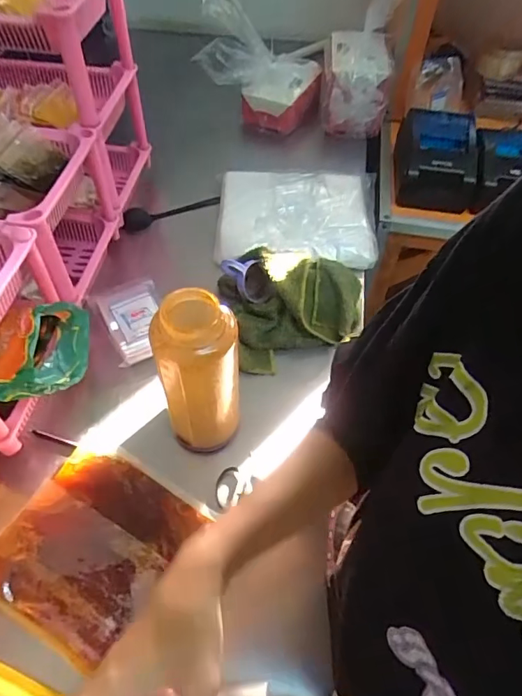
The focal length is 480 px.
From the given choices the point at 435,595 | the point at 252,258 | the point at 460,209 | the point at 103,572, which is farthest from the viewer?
the point at 460,209

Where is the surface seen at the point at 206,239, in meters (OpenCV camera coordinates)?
(-0.095, -0.187, 0.829)

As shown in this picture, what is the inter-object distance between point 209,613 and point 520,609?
0.178m

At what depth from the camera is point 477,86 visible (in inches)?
40.81

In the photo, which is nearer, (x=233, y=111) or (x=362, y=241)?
(x=362, y=241)

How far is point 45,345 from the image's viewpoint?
1.921ft

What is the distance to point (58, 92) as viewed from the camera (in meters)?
0.683

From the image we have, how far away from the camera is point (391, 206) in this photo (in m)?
0.856

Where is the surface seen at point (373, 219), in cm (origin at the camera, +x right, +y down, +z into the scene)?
(19.6, -22.4, 83.5)

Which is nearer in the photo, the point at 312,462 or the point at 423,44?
the point at 312,462

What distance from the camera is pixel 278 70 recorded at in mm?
997

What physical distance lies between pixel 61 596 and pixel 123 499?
0.106 metres

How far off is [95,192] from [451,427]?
0.688m

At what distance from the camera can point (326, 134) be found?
0.970 m

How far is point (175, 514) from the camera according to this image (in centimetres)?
51.5

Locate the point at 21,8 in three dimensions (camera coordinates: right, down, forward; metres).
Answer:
(-0.298, -0.421, 0.594)

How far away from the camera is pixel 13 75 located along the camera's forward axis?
843 mm

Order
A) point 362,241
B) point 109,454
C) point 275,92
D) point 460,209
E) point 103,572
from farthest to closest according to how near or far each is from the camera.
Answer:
1. point 275,92
2. point 460,209
3. point 362,241
4. point 109,454
5. point 103,572

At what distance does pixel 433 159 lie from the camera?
84.0 centimetres

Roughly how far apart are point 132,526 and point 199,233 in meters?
0.504

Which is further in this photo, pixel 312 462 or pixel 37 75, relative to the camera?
pixel 37 75

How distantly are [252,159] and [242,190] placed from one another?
246mm

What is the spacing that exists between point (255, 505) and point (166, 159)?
0.885 metres
